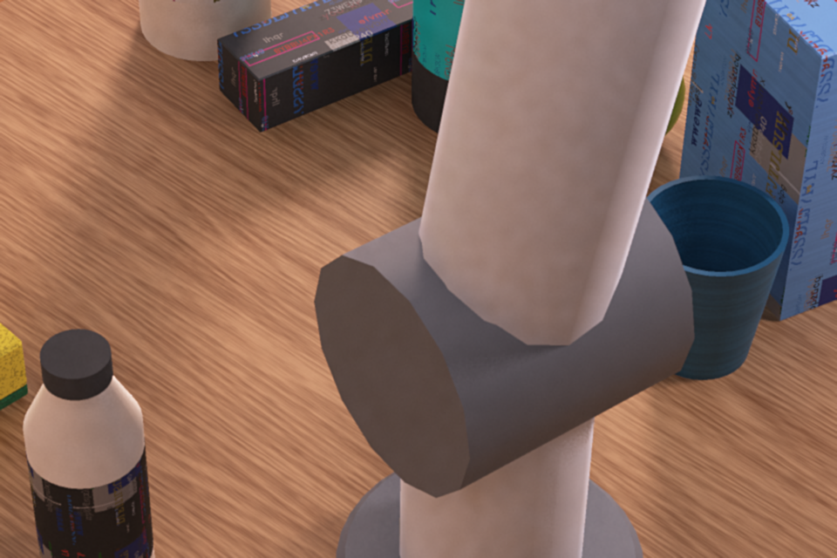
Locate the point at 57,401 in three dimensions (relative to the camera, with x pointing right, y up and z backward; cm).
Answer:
(-15.3, -5.2, -105.7)

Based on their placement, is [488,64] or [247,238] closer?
[488,64]

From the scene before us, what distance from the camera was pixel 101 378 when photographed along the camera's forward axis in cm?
105.0

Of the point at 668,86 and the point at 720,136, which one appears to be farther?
the point at 720,136

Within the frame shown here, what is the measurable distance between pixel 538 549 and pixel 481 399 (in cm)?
13.0

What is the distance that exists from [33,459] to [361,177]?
1.100 feet

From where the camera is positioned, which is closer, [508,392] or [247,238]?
[508,392]

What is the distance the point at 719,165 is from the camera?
50.38 inches

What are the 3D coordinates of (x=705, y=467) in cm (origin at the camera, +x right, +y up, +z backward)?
(13.8, -9.1, -120.0)

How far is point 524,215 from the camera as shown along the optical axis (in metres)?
0.900

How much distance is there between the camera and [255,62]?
1362 millimetres

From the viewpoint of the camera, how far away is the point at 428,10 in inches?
52.36

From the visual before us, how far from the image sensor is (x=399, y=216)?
4.359 feet

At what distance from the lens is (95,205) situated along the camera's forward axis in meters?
1.332

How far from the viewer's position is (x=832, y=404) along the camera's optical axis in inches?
48.52

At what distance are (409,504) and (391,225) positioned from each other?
0.289 metres

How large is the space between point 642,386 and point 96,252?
0.395 metres
